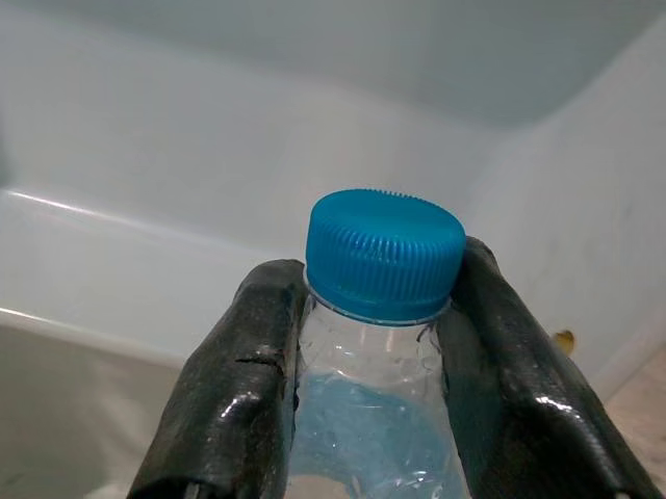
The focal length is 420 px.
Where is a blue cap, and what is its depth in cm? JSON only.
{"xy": [385, 255], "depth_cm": 6.8}
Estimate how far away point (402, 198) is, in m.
0.090
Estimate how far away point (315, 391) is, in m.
0.080
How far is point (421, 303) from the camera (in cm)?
7.3
